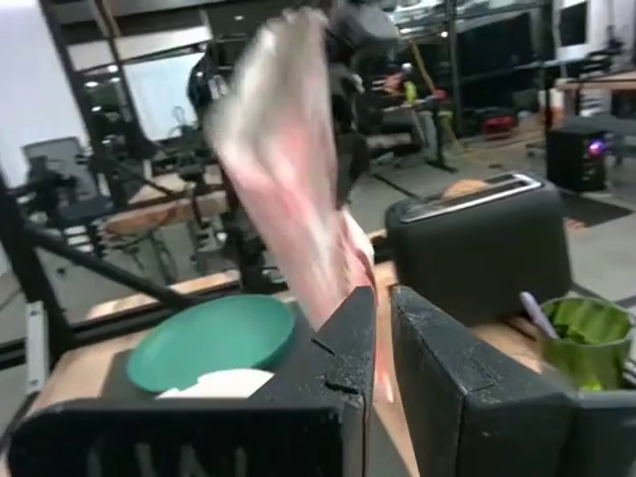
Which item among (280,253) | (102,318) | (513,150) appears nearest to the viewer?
(280,253)

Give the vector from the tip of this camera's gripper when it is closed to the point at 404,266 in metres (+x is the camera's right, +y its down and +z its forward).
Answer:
(0.101, 0.021, 0.477)

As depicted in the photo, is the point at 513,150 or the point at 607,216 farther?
the point at 513,150

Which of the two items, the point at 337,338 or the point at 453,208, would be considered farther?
the point at 453,208

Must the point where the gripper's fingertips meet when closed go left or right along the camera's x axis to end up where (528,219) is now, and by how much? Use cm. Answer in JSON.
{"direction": "right", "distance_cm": 25.7}

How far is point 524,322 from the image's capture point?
0.596 metres

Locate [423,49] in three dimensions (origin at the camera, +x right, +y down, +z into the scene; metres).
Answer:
(1.184, -2.120, 4.748)

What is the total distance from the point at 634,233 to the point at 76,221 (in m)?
2.996

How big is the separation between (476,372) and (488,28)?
5.468 metres

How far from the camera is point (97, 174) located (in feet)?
7.718

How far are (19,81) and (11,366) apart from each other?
11.263ft

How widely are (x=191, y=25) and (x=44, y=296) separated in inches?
176.68

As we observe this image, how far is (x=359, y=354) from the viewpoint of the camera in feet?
0.234

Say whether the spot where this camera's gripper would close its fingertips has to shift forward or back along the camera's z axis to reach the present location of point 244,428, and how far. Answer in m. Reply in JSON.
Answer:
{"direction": "back", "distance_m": 0.073}

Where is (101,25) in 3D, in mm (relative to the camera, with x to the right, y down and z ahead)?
(-2005, -1975, 4113)

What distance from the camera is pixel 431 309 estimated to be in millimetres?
91

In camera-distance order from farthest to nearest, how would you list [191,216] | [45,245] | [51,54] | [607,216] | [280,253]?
[51,54], [607,216], [191,216], [45,245], [280,253]

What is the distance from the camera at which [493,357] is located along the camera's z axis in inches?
2.70

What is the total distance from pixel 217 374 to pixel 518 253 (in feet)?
1.337

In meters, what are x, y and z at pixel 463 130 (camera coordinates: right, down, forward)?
(1.723, -1.281, 5.002)

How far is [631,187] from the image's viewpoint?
3138mm

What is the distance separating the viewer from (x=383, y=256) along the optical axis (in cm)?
89.9

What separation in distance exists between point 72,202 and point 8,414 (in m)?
1.465

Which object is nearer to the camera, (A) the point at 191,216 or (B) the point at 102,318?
(B) the point at 102,318

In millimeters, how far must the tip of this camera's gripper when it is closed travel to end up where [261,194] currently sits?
153

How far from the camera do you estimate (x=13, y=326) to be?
287.0 cm

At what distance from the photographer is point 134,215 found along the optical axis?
1.795 metres
